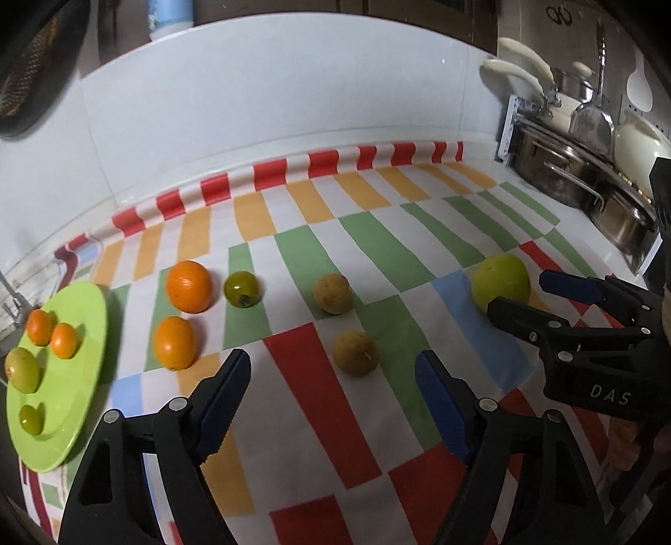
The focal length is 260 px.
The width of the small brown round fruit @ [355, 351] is 2.8cm.
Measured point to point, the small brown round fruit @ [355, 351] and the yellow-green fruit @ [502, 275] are 11.5cm apart.
